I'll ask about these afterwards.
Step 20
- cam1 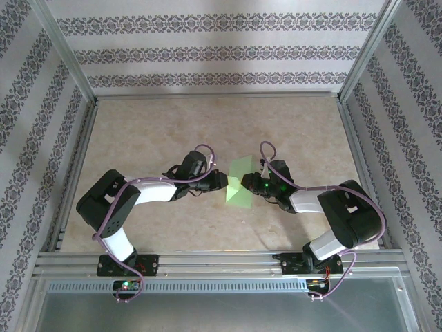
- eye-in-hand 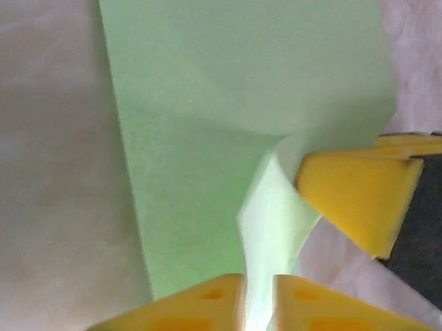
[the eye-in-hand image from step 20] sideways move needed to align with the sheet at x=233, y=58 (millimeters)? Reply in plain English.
Best guess: 11 millimetres left.

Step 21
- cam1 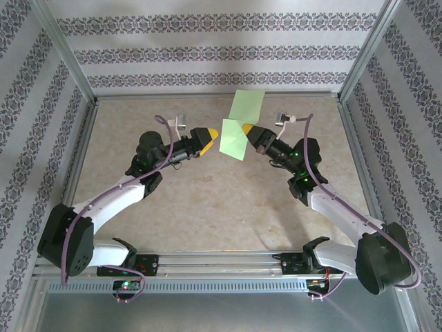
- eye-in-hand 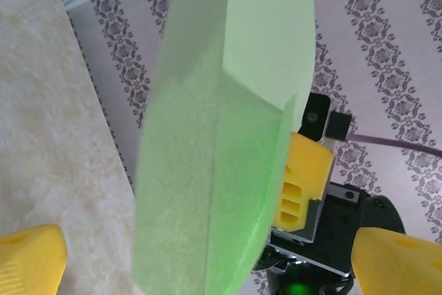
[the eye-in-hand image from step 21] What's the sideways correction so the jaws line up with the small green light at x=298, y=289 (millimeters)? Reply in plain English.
86 millimetres right to line up with the small green light at x=298, y=289.

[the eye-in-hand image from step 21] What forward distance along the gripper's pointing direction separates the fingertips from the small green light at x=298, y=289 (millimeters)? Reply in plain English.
Around 127 millimetres forward.

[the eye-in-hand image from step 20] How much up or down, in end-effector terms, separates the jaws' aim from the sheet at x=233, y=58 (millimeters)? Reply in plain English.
35 millimetres up.

